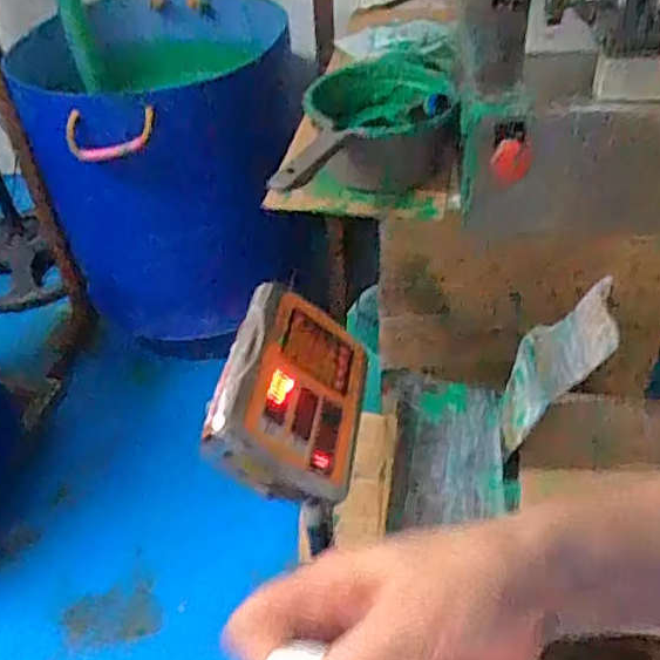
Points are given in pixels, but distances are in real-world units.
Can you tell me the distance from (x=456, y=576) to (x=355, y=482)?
110.2cm

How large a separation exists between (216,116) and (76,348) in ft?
2.071

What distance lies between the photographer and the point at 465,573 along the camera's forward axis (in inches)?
10.20

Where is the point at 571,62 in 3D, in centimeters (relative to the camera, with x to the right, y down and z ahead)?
(26.9, -29.8, 79.9)

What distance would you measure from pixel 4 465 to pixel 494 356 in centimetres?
96.4

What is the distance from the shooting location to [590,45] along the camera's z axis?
30.91 inches

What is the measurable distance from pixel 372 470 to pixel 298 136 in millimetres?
713

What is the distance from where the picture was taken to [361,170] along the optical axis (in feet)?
3.027

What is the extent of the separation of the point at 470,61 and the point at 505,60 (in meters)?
0.069

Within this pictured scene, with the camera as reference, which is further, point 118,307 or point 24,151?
point 118,307

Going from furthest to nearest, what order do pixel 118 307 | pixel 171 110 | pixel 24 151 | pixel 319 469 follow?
pixel 118 307 → pixel 24 151 → pixel 171 110 → pixel 319 469

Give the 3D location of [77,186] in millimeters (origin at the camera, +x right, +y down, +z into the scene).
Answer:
(-506, -287, 1435)

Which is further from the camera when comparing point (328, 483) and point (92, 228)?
point (92, 228)

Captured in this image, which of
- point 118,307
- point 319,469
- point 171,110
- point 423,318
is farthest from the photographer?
point 118,307

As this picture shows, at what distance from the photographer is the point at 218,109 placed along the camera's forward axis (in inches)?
51.06

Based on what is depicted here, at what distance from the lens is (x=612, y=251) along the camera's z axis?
1055mm

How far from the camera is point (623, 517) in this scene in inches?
12.34

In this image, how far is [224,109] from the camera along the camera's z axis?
1.299 m

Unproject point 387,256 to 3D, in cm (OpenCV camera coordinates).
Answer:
(8.5, -10.9, 105.7)

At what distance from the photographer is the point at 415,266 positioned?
3.446 ft

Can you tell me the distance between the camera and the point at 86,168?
1.386 m

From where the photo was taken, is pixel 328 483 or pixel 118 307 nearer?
pixel 328 483

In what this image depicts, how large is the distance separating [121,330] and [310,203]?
2.874ft
